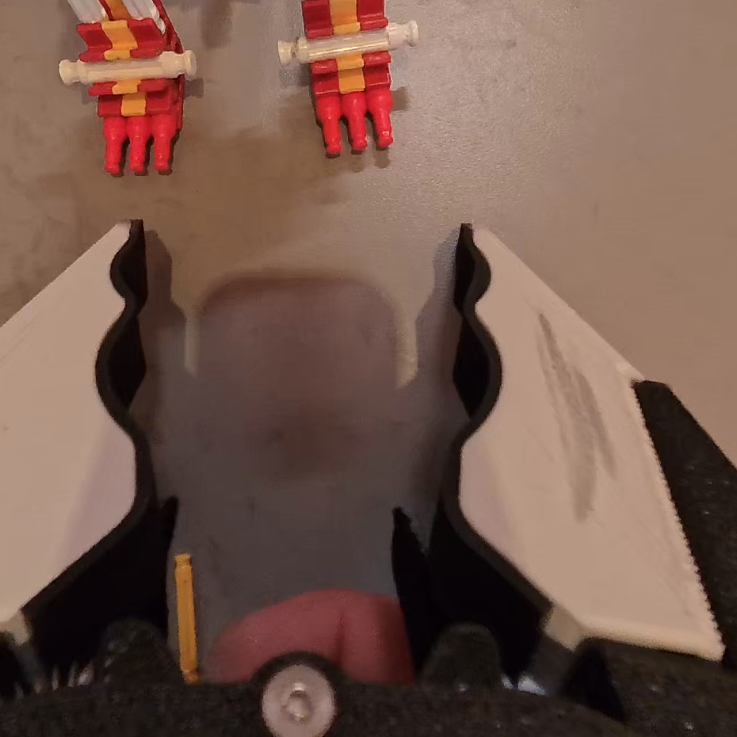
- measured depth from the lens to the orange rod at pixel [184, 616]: 14.0 centimetres
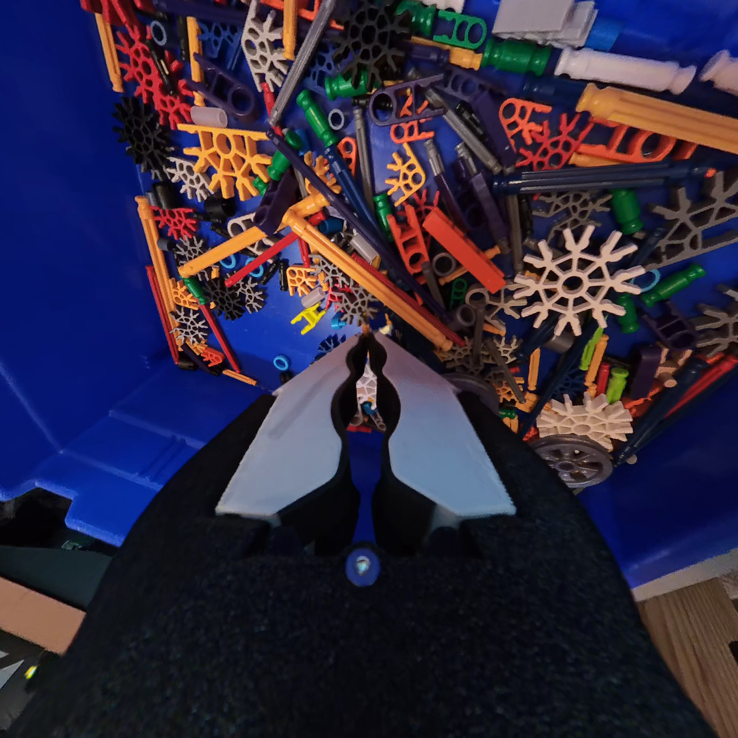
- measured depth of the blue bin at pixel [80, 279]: 13.2 centimetres
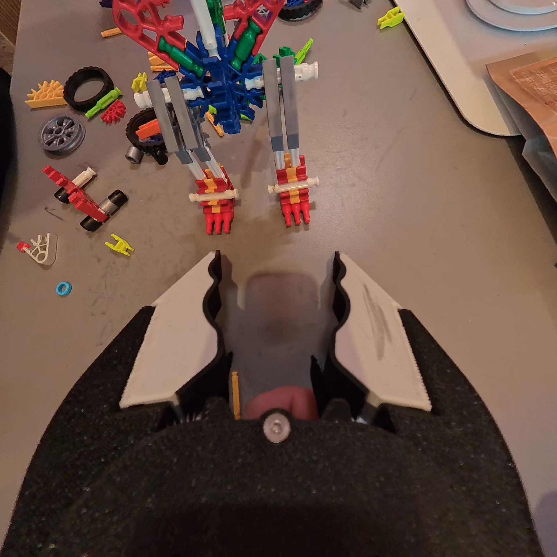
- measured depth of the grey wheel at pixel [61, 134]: 20.0 centimetres
